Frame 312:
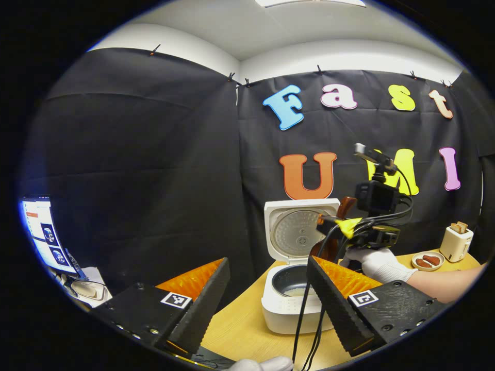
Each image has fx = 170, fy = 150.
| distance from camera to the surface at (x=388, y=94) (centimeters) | 54.5 |
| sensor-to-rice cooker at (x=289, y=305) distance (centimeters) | 28.7 |
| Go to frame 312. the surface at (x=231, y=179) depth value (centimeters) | 91.9 |
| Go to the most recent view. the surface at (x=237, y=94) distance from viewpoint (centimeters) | 100.5 |
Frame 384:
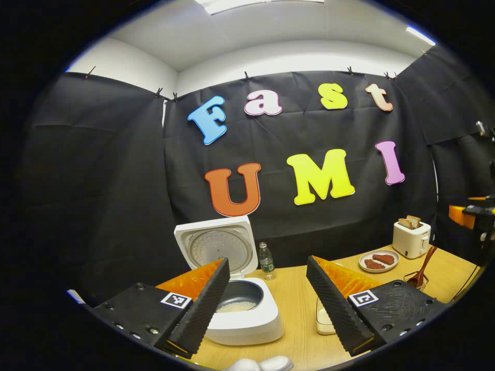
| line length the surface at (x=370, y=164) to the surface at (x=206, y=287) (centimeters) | 91.1 |
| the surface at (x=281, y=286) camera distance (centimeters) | 53.4 |
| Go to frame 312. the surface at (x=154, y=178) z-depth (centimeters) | 63.0 |
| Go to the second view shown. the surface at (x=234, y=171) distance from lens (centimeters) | 86.3 |
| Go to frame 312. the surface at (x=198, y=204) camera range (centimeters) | 76.9 |
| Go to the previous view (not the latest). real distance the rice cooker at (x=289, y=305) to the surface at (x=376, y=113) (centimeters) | 105.3 |
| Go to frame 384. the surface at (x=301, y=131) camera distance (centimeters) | 78.9 |
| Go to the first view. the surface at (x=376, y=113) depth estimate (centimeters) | 61.7 |
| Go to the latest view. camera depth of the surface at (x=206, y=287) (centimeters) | 9.1 |
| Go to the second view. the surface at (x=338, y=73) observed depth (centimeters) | 70.5 |
